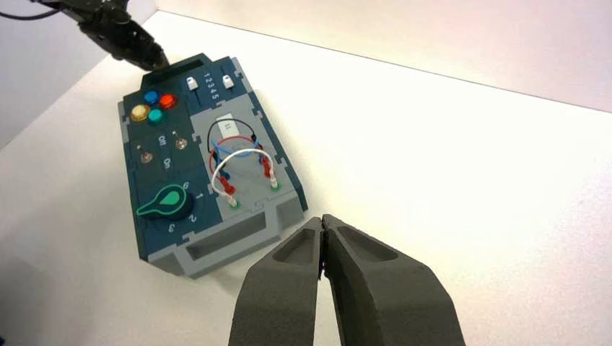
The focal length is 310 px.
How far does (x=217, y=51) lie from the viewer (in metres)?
0.694

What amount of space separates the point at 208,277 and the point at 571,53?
0.616 meters

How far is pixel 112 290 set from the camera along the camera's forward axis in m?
0.442

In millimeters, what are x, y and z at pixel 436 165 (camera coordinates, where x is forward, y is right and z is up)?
(476, 206, 9)

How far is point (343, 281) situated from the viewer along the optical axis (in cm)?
10.6

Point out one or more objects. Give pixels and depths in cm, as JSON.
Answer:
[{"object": "top switch", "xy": [180, 142], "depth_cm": 46.4}]

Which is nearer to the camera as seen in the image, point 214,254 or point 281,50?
point 214,254

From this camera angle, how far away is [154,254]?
1.249 feet

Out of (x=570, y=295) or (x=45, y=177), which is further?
(x=45, y=177)

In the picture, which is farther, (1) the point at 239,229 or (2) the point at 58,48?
(2) the point at 58,48

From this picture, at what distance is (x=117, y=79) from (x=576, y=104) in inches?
35.35

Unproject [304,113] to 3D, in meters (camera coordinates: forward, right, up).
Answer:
(0.566, 0.001, 0.107)

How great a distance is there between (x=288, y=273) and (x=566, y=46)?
1.846 feet

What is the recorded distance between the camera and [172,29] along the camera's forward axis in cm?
76.8

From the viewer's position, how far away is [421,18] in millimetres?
505

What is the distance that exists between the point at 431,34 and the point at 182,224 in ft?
1.631

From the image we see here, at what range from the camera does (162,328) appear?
1.337 ft

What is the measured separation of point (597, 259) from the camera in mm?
380
